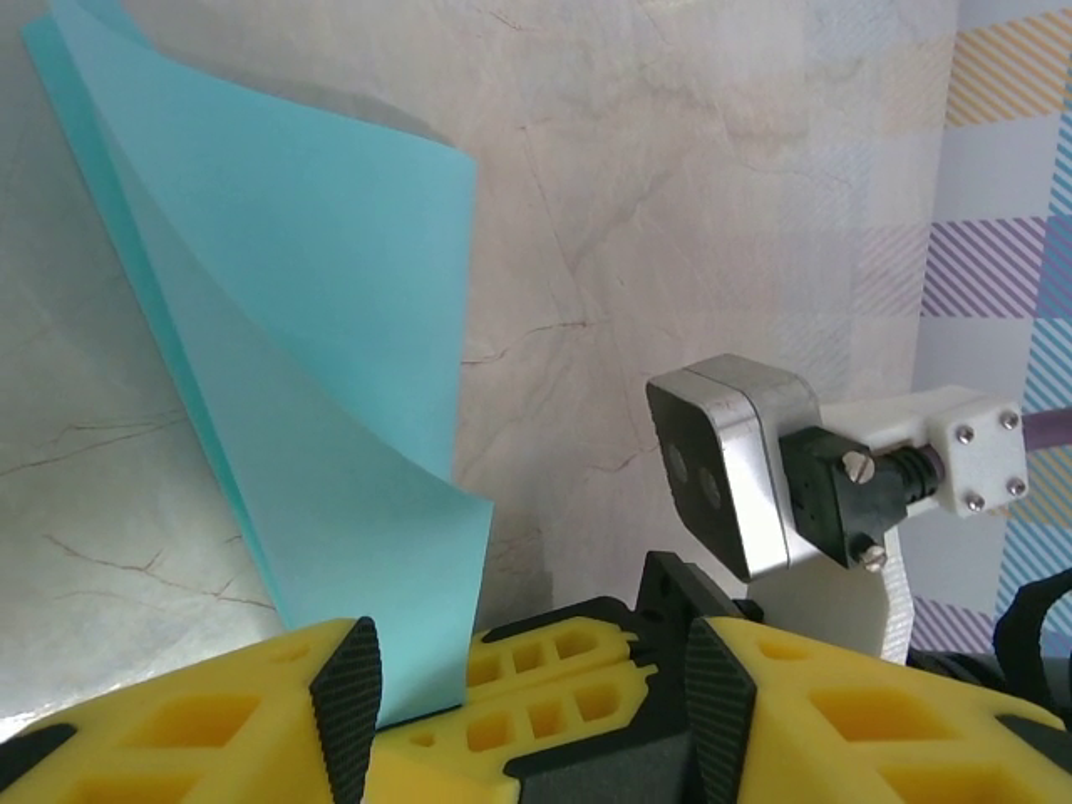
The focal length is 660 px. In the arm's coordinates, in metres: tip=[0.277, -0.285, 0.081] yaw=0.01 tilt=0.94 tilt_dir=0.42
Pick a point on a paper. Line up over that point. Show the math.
Paper: pixel (320, 371)
Where the gripper would land: (321, 570)
Offset right in the image ≈ 0.006 m
Offset up in the image ≈ 0.037 m
Image right, in the arm's axes = (cos(yaw), sin(yaw)) = (cos(0.01), sin(0.01)) = (1.000, 0.010)
Image up, in the arm's axes = (-sin(yaw), cos(yaw)) = (-0.010, 1.000)
Move = offset right * image right + offset up * image up = 0.006 * (1.000, 0.010) + 0.037 * (-0.010, 1.000) = (0.006, 0.037) m
Target = tip + move = (0.277, -0.285) + (0.006, 0.037) = (0.283, -0.248) m
Length of the move = sqrt(0.006^2 + 0.037^2) = 0.037 m
Lined up before the move (within 0.02 m)? 0.037 >= 0.02, so no
